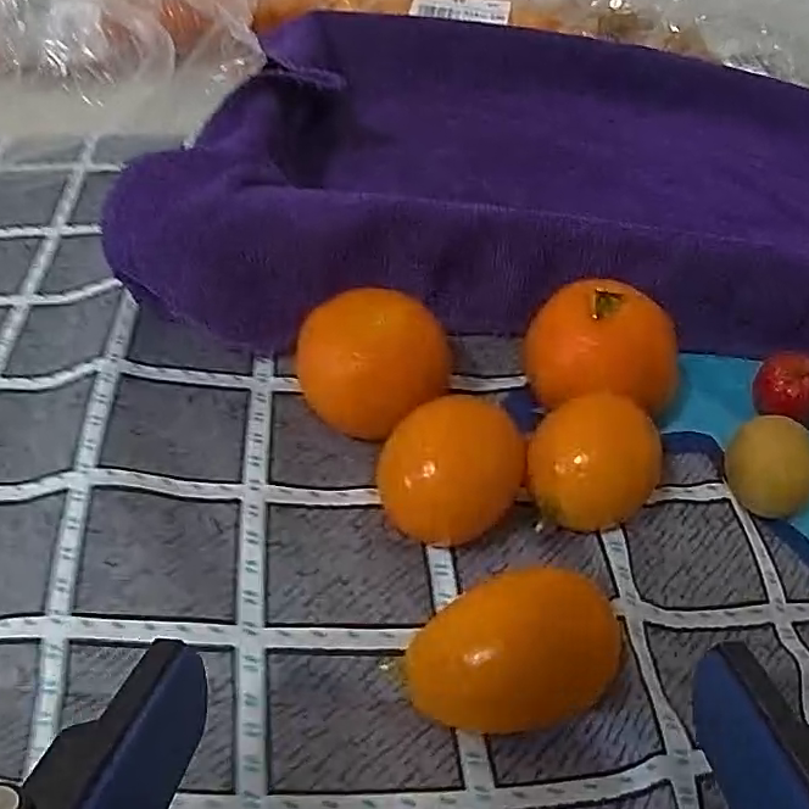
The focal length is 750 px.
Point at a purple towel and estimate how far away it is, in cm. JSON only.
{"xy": [584, 178], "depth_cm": 29.4}
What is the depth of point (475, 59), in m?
0.339
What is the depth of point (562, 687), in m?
0.132
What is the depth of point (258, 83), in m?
0.239
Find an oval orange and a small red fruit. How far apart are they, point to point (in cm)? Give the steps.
Oval orange: at (514, 664), depth ≈ 12.9 cm
Small red fruit: at (788, 383), depth ≈ 20.6 cm
Difference across the image ≈ 10.6 cm
Depth difference = 20.6 - 12.9 = 7.7 cm
Distance = √(difference across the image² + depth difference²) = √(10.6² + 7.7²) = 13.1 cm
